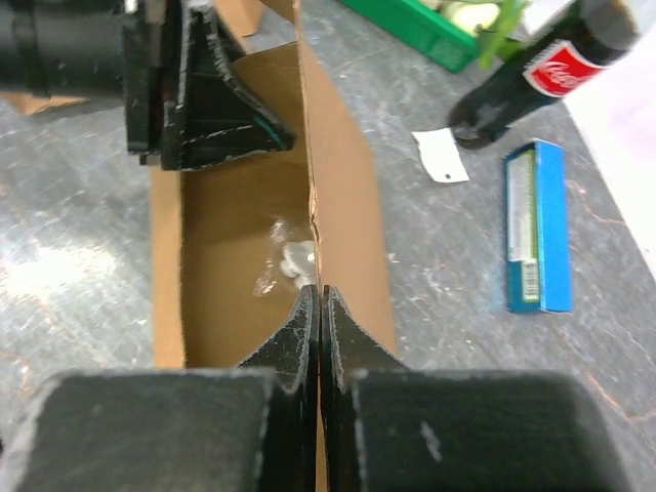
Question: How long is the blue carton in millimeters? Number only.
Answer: 185

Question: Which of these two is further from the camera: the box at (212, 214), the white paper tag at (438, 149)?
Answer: white paper tag

